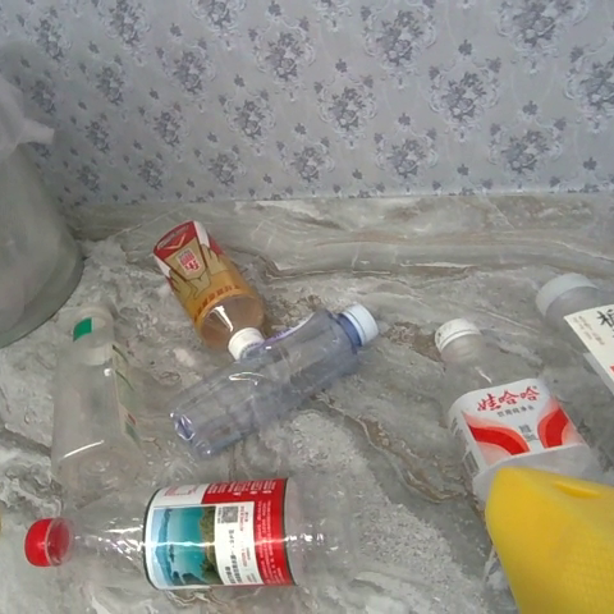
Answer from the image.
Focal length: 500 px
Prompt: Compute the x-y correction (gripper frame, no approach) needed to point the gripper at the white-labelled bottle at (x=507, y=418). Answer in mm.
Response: 160 millimetres right, 114 millimetres down

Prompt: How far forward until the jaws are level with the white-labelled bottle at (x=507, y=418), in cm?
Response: 16.9 centimetres

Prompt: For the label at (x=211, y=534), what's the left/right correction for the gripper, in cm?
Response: 1.6 centimetres left

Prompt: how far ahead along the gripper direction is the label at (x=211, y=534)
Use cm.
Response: 14.3 centimetres

